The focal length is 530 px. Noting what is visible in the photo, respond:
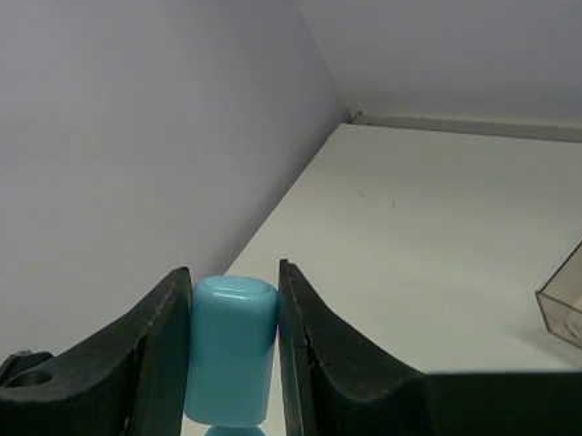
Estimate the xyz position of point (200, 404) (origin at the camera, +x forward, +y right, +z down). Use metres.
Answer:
(0.144, -0.025, 0.052)

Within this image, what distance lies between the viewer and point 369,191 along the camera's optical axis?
2.367 feet

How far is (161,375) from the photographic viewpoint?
0.303 feet

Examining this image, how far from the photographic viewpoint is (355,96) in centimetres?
85.6

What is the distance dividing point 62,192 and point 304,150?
0.39 m

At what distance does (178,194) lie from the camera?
69.4 cm

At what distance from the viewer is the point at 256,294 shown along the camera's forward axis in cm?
13.6

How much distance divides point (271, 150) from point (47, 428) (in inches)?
29.74

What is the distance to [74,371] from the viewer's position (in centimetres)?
7.5

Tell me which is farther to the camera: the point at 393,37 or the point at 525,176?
the point at 393,37

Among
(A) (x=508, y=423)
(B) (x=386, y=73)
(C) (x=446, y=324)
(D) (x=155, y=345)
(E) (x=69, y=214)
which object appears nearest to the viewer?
(A) (x=508, y=423)

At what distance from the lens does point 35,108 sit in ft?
1.79

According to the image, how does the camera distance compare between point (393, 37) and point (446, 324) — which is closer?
point (446, 324)

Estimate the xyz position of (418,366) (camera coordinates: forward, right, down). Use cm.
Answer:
(52.2, 12.3, 14.5)

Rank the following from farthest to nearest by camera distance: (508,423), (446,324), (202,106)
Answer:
(202,106) > (446,324) > (508,423)

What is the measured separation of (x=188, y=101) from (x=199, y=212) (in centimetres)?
15.3

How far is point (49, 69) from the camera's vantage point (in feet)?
1.80

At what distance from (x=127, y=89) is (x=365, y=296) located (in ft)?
1.22

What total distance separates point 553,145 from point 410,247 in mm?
207

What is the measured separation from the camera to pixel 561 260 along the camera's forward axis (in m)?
0.53

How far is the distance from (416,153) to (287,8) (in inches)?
11.08

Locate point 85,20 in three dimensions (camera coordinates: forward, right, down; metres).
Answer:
(0.565, -0.229, -0.221)

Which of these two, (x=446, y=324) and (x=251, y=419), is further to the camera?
(x=446, y=324)
